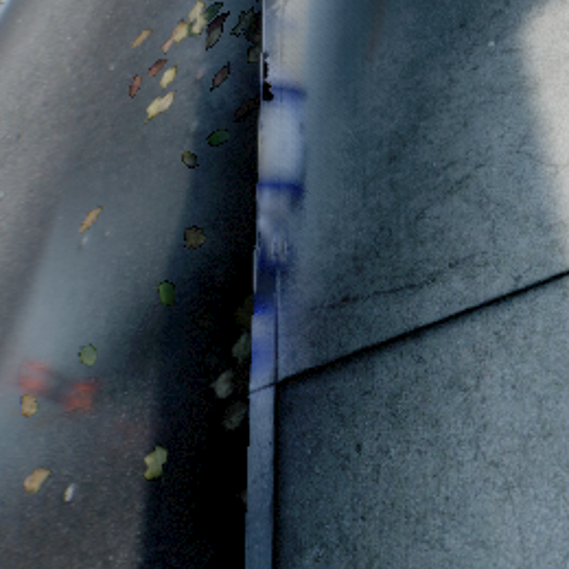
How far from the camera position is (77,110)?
5.05 metres

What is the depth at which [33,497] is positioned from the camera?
3582mm

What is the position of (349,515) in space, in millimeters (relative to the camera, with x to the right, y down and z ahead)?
(193, 649, 1973)

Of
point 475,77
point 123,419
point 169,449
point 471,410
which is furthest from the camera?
point 123,419

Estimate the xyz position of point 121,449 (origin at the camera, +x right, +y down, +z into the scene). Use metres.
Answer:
(-0.66, 0.71, 3.23)

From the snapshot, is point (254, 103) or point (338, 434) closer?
point (338, 434)

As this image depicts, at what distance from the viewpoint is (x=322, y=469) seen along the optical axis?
210 cm

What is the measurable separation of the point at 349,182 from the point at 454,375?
35.6 inches

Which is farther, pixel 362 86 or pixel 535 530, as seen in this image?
pixel 362 86

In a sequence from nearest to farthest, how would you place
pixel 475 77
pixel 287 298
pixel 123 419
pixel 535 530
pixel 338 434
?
pixel 535 530
pixel 338 434
pixel 475 77
pixel 287 298
pixel 123 419

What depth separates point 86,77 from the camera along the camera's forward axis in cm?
517

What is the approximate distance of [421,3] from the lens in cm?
260

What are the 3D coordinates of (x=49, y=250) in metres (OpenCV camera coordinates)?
(-1.31, -0.20, 4.51)

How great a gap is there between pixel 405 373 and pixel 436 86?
3.36 feet

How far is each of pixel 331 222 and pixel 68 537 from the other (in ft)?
6.04

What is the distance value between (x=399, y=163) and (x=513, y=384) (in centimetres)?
94

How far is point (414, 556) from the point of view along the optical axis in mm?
1771

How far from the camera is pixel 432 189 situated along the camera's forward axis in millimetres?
2204

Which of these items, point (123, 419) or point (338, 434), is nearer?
point (338, 434)

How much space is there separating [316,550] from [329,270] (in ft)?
2.95

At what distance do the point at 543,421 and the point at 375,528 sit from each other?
1.85 ft

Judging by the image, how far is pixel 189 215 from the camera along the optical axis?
3.58 meters

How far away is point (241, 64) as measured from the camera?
3784mm
